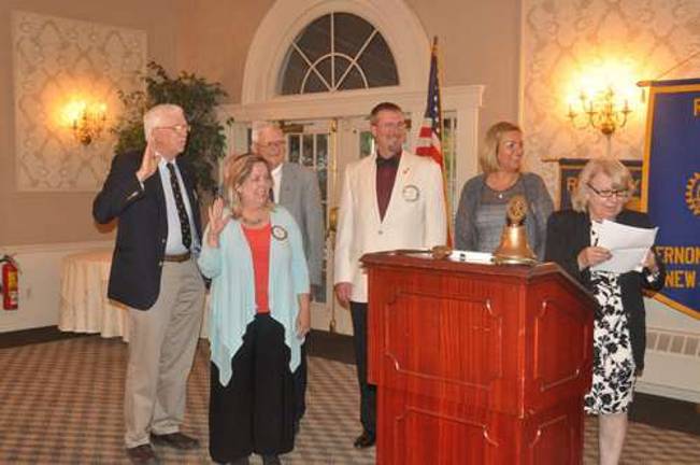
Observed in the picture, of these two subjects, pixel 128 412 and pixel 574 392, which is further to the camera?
pixel 128 412

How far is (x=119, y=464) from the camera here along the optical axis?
12.9ft

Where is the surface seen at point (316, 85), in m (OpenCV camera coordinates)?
(-0.32, -1.42, 7.83)

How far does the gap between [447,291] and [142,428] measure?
225cm

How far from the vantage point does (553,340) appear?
88.0 inches

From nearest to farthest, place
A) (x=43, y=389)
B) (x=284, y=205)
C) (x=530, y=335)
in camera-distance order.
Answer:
(x=530, y=335) → (x=284, y=205) → (x=43, y=389)

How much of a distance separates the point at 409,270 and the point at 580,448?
2.66 ft

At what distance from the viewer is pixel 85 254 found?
7.34 meters

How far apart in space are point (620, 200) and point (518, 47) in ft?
11.0

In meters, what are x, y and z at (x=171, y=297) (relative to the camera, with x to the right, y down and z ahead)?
(-0.84, 0.31, 3.81)

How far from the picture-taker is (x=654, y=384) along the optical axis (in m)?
5.39

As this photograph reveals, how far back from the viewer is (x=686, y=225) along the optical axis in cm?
495

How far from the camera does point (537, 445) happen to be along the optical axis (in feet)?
7.20

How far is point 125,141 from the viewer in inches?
312

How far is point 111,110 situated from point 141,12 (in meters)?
1.13

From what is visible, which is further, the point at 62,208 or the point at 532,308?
the point at 62,208

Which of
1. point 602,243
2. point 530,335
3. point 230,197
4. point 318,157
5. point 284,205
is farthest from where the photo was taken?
point 318,157

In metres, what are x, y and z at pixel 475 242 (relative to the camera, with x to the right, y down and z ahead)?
(0.62, 0.05, 3.96)

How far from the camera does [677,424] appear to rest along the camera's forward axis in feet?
15.7

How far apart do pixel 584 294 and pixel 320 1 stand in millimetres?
5724

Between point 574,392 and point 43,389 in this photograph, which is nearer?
point 574,392

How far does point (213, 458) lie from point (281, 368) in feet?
1.58

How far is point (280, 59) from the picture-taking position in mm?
8016
